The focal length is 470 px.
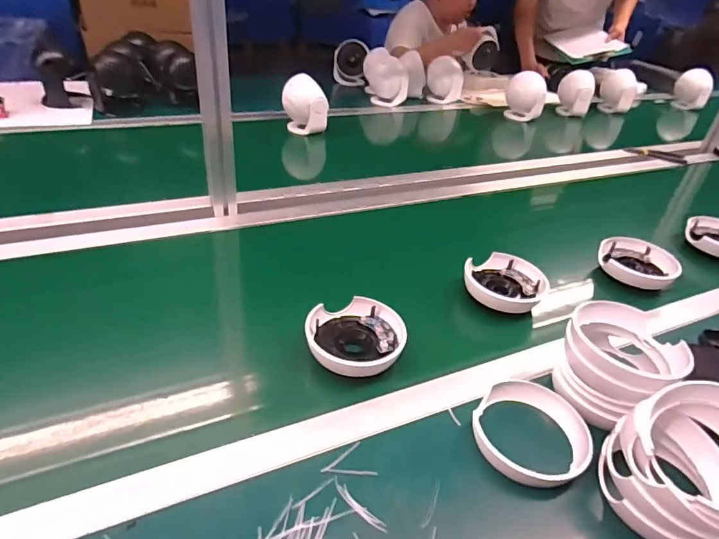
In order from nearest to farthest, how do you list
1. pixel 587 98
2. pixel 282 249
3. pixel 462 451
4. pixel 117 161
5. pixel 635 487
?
pixel 635 487, pixel 462 451, pixel 282 249, pixel 117 161, pixel 587 98

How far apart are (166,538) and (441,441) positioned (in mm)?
268

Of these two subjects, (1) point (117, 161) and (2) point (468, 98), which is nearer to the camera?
(1) point (117, 161)

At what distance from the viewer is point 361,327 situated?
594 millimetres

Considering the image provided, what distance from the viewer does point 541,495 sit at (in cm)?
45.8

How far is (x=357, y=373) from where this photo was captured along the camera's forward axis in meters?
0.53

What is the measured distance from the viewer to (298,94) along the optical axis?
1.17m

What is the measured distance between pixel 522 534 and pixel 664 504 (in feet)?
0.40

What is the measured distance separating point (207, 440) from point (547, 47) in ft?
6.53

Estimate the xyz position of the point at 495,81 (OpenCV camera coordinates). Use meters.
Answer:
(0.477, -0.663, 1.648)

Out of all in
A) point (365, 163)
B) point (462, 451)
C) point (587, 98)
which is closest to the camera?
point (462, 451)

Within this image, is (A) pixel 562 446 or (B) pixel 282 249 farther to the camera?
(B) pixel 282 249

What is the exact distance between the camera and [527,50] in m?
1.95

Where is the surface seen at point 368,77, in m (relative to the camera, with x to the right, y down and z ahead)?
(0.030, -0.615, 1.503)

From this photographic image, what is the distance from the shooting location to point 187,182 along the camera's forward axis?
55.75 inches

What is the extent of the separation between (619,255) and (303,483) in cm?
63.8

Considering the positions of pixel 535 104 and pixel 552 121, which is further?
pixel 552 121

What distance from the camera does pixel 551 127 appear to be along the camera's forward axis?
1.62 meters

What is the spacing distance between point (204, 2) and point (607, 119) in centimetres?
148.2

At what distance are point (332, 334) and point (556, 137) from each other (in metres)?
1.37

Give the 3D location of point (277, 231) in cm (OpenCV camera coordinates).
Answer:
(-19.0, -8.6, 107.7)

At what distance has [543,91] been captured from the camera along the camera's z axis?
1423mm

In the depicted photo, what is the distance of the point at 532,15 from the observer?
1961mm
